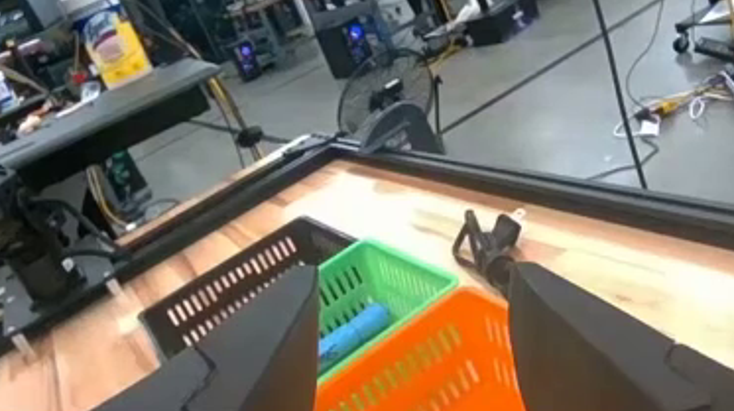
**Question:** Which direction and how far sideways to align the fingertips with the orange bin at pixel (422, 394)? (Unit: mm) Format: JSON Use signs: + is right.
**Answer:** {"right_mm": 23}

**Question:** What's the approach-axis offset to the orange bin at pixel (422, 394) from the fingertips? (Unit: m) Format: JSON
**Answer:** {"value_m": 0.176}

